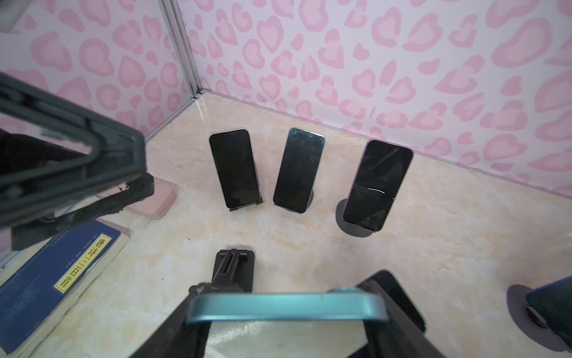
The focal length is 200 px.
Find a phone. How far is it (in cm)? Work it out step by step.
Location: (304, 143)
Endpoints: (287, 209), (308, 131)
Span in pixels = sqrt((308 - 287)^2 + (209 - 131)^2) = 81 px
Real span ≈ 14.6 cm
Depth = focal length * real span / span in pixels = 200 * 14.6 / 81 = 36.0 cm
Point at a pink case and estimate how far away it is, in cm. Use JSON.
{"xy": [153, 205], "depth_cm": 39.7}
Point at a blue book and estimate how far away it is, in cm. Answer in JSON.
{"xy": [58, 270], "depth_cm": 34.1}
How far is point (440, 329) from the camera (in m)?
0.313
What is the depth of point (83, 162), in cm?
6.4
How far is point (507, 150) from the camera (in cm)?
47.4
